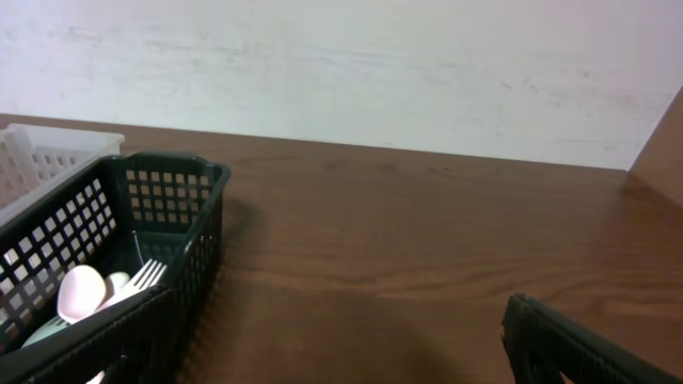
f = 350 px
- Give the lateral move that would center the gripper on the basket at 46,154. (Unit: m)
- Left: 0.31 metres
- What's the approach-axis offset to the basket at 46,154 from the fingertips in m?
- 0.27 metres
